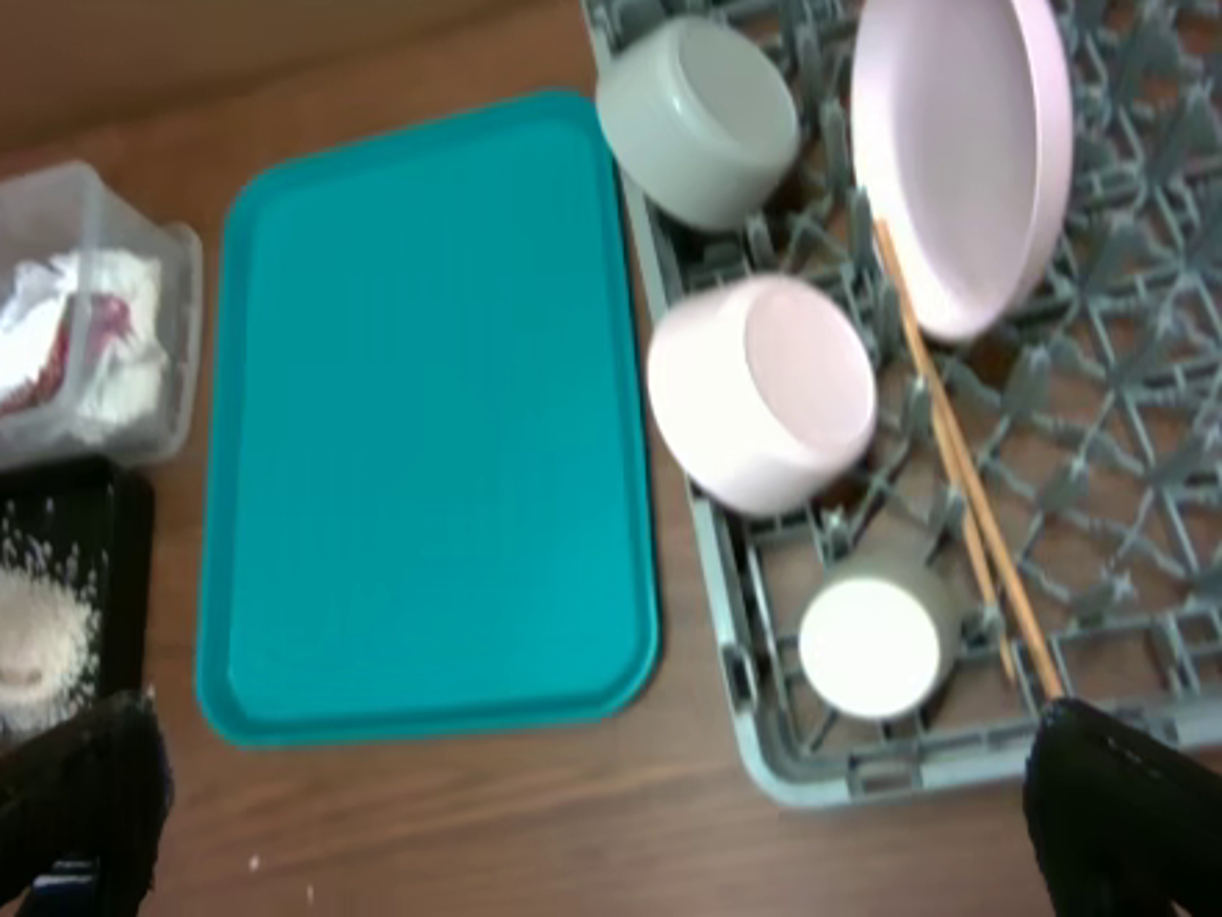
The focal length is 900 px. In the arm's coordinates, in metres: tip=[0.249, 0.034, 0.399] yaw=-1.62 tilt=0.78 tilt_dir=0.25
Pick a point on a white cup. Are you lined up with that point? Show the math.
White cup: pixel (696, 109)
Spot straight below the gripper: (813, 709)
Error right in the image ≈ -0.031 m
Error up in the image ≈ 0.285 m
Image right, in the arm's axes = (cos(yaw), sin(yaw)) = (cos(-1.62), sin(-1.62)) = (-0.049, -0.999)
Image up, in the arm's axes = (-sin(yaw), cos(yaw)) = (0.999, -0.049)
Move = error right × image right + error up × image up = -0.031 × (-0.049, -0.999) + 0.285 × (0.999, -0.049) = (0.286, 0.017) m
Goal = tip + move = (0.249, 0.034) + (0.286, 0.017) = (0.535, 0.051) m
Distance to move = √(0.286² + 0.017²) = 0.287 m
Lined up (within 0.02 m)? 0.287 ≥ 0.02, so no
